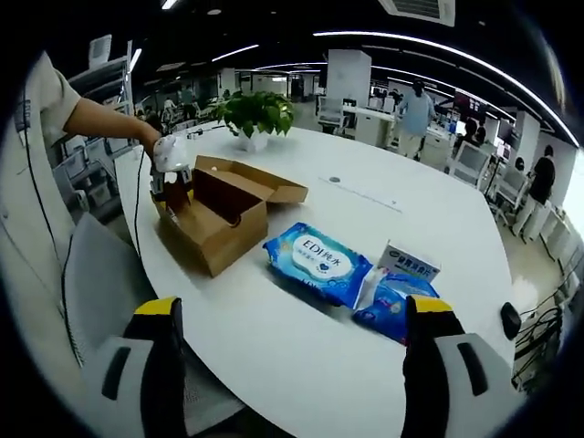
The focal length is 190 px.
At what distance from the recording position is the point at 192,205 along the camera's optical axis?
0.497m

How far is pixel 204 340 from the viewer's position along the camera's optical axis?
0.226m

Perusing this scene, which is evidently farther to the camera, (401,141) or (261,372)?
(401,141)

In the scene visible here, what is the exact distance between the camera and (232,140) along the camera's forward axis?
3.372 ft

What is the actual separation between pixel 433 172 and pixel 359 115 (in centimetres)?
250.8

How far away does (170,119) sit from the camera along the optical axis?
14.636 ft

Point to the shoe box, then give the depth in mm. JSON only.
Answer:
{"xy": [220, 214], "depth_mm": 468}

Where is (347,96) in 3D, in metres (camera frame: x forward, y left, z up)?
(4.673, -1.578, 3.486)

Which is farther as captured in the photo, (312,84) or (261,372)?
(312,84)

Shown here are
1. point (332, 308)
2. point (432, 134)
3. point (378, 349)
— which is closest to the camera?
point (378, 349)

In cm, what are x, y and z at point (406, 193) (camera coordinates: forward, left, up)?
(57.9, -39.1, 7.6)

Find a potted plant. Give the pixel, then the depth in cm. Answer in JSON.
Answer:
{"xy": [254, 114], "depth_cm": 72.5}

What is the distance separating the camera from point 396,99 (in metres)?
4.032

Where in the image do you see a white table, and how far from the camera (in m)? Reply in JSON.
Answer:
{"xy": [419, 229], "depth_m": 0.436}

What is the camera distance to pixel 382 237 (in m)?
0.413

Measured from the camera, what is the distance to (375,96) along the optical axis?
15.072 ft

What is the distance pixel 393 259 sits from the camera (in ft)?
1.027

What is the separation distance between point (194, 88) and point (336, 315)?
23.016 ft

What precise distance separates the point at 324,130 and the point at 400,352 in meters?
3.808

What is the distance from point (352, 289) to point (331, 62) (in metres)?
6.256
